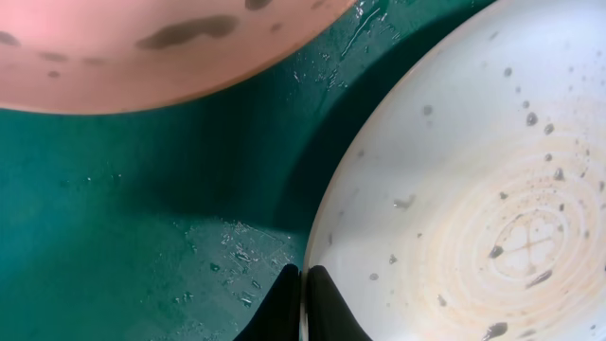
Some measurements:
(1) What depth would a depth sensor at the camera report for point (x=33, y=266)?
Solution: 10.4 cm
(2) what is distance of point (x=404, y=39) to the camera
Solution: 9.6 cm
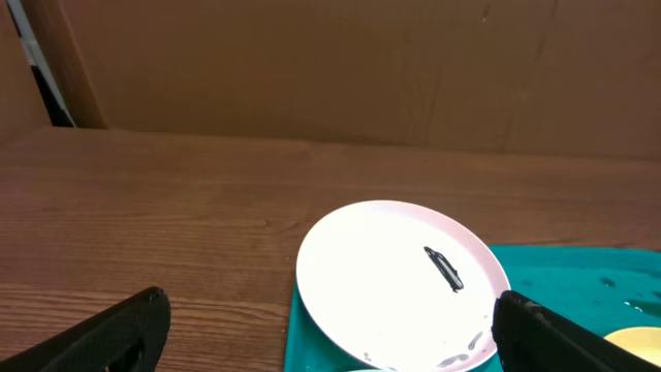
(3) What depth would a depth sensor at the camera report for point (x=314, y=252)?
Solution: 31.3 cm
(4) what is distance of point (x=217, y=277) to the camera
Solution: 32.5 cm
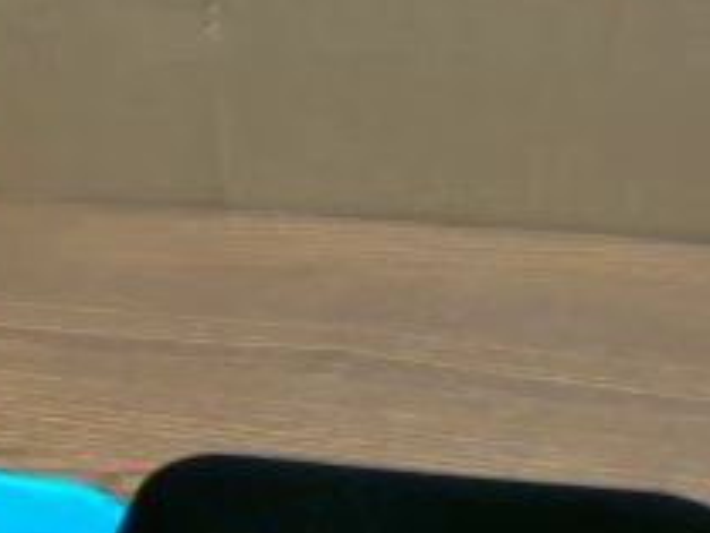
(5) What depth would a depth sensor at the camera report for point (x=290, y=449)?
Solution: 44.0 cm
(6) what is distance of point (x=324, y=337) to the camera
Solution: 52.3 cm
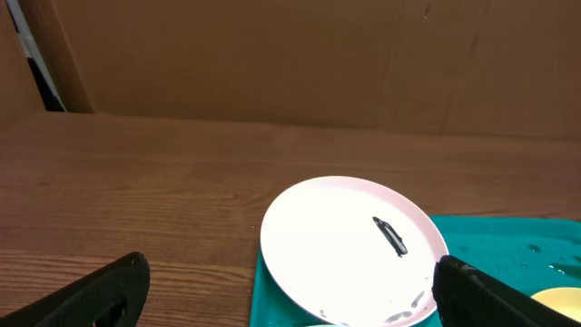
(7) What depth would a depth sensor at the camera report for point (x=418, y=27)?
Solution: 50.8 cm
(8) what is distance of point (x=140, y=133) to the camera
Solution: 55.9 cm
